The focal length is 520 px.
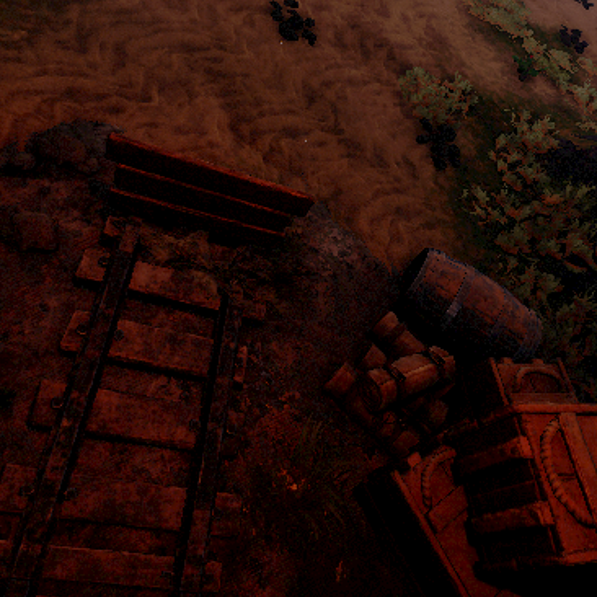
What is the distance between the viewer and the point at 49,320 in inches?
122

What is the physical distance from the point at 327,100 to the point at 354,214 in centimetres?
166

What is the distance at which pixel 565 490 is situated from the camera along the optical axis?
7.94ft

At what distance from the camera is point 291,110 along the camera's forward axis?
5.26 m

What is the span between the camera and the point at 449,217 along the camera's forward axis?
525 cm

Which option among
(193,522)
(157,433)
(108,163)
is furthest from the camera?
(108,163)

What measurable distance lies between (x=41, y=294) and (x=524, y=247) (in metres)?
4.45

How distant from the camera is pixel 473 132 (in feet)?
20.8

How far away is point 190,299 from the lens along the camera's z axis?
331 cm

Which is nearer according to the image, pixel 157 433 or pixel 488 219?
pixel 157 433

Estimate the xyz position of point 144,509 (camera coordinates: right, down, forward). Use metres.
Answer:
(-0.76, 1.02, 2.76)

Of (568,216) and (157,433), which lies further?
(568,216)

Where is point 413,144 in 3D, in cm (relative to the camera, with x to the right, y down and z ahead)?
(131, -177, 573)

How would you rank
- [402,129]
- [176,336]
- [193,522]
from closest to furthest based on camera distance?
[193,522], [176,336], [402,129]

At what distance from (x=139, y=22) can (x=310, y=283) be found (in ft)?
11.0

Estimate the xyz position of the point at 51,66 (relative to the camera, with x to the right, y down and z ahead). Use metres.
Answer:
(-2.12, -2.00, 4.27)

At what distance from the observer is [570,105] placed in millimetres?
7618

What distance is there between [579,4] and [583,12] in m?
0.33

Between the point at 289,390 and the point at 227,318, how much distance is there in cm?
64

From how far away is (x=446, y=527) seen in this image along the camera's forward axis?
2.87 metres

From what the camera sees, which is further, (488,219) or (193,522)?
(488,219)

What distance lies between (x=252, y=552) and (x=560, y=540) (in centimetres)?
150

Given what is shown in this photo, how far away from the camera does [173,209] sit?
3181 mm
